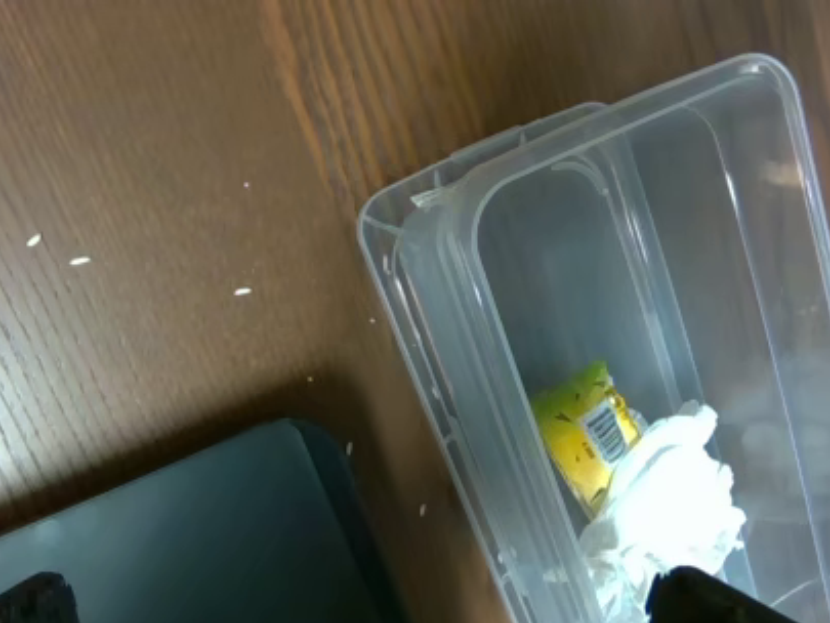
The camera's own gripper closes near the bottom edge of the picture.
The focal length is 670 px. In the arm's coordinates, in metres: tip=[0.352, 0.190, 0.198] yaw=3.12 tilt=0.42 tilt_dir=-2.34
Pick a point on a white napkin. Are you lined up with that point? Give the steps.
White napkin: pixel (662, 503)
Going straight down, the gripper lands at: (218, 377)
Error right in the picture ≈ 0.198 m
Error up in the picture ≈ -0.060 m
Picture right, in the arm's axes = (cos(yaw), sin(yaw)) = (cos(3.12), sin(3.12)) = (-1.000, 0.022)
Picture up, in the arm's axes = (-sin(yaw), cos(yaw)) = (-0.022, -1.000)
Move = error right × picture right + error up × picture up = 0.198 × (-1.000, 0.022) + (-0.060) × (-0.022, -1.000) = (-0.197, 0.064) m
Target = tip + move = (0.352, 0.190) + (-0.197, 0.064) = (0.155, 0.254) m
Distance to move = √((-0.197)² + 0.064²) = 0.207 m
Lined up (within 0.02 m)? 0.207 ≥ 0.02, so no
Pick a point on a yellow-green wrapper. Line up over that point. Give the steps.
Yellow-green wrapper: pixel (583, 427)
Going straight down, the gripper lands at: (218, 377)
Error right in the picture ≈ 0.163 m
Error up in the picture ≈ -0.024 m
Picture right, in the arm's axes = (cos(yaw), sin(yaw)) = (cos(3.12), sin(3.12)) = (-1.000, 0.022)
Picture up, in the arm's axes = (-sin(yaw), cos(yaw)) = (-0.022, -1.000)
Move = error right × picture right + error up × picture up = 0.163 × (-1.000, 0.022) + (-0.024) × (-0.022, -1.000) = (-0.162, 0.028) m
Target = tip + move = (0.352, 0.190) + (-0.162, 0.028) = (0.190, 0.218) m
Distance to move = √((-0.162)² + 0.028²) = 0.164 m
Lined up to begin with (within 0.02 m)? 0.164 ≥ 0.02, so no
